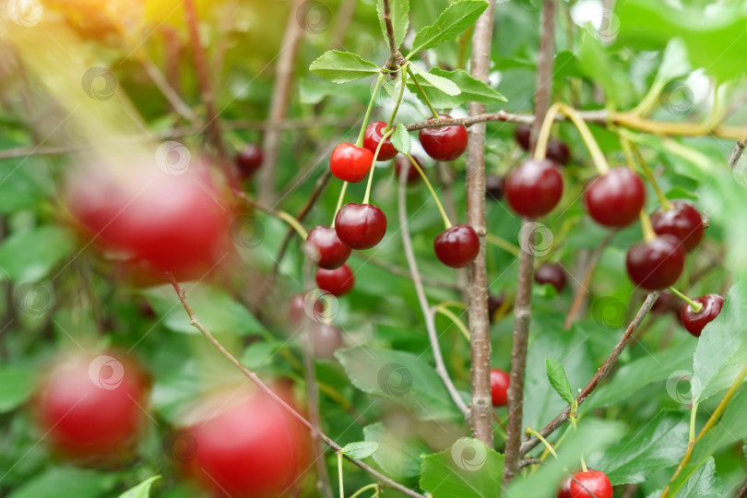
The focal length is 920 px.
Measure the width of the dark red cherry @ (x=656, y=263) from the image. 17 millimeters
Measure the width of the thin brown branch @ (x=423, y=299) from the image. 3 millimeters
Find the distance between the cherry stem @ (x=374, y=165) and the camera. 312 millimeters
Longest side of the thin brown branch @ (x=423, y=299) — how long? 107 millimeters
